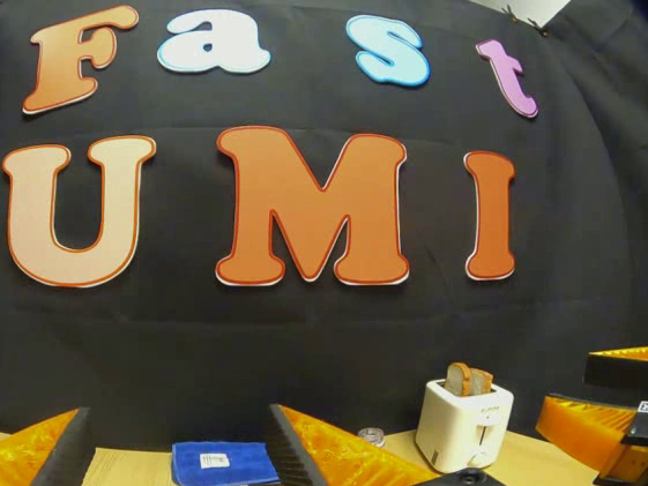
The spot at [387, 369] — depth? (in mm) Return JSON. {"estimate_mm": 641}
The spot at [35, 149] — depth? (in mm) Return JSON. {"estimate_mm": 479}
The spot at [349, 366] — depth? (in mm) Return JSON. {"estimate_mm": 626}
The spot at [5, 177] — depth? (in mm) Return JSON. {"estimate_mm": 463}
The spot at [445, 327] — depth? (in mm) Return JSON. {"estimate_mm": 656}
The spot at [163, 274] — depth? (in mm) Return JSON. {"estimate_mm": 537}
The spot at [28, 320] is how far from the camera? (in mm) Return JSON. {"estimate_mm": 455}
